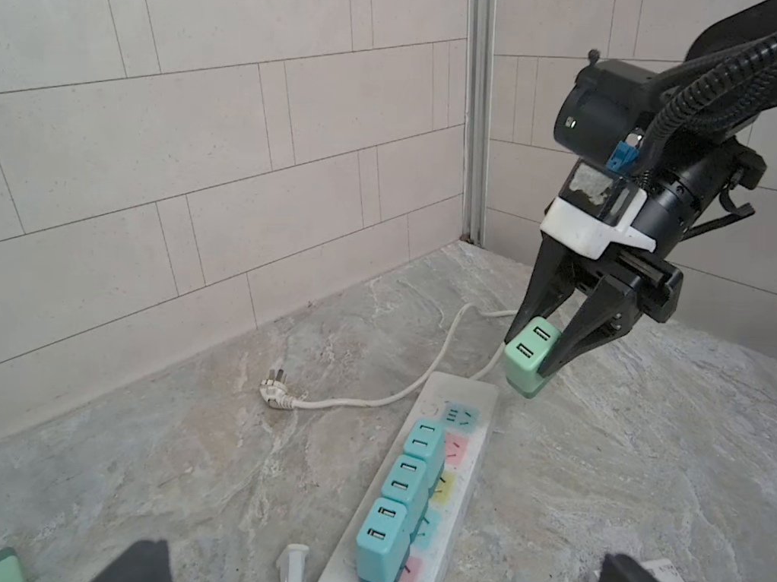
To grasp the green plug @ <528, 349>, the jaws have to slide right.
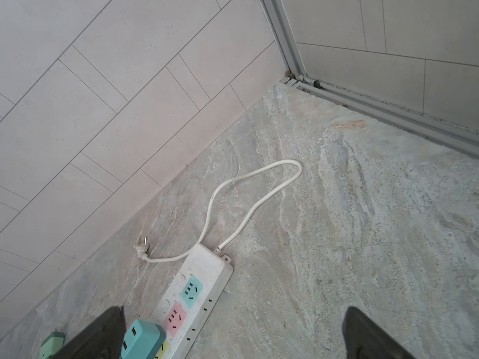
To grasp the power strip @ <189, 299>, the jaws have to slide left.
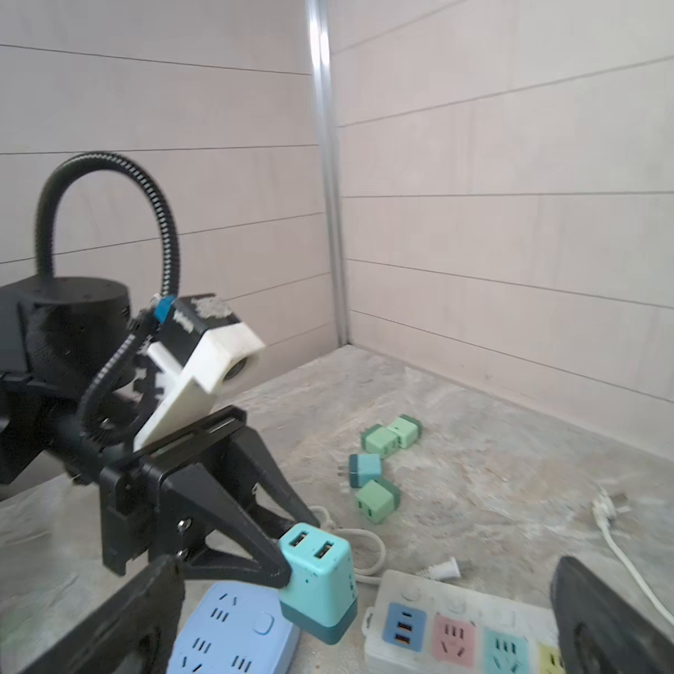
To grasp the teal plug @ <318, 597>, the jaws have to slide left.
